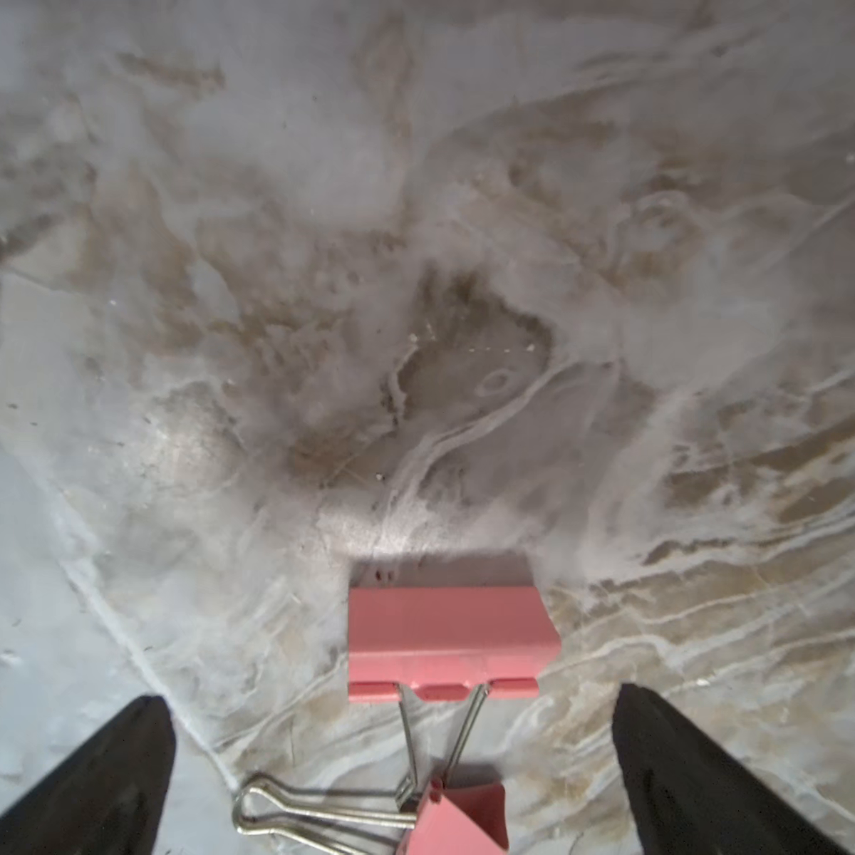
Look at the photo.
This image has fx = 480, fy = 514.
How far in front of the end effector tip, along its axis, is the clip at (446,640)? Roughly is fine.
around 2 cm
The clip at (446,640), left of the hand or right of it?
right
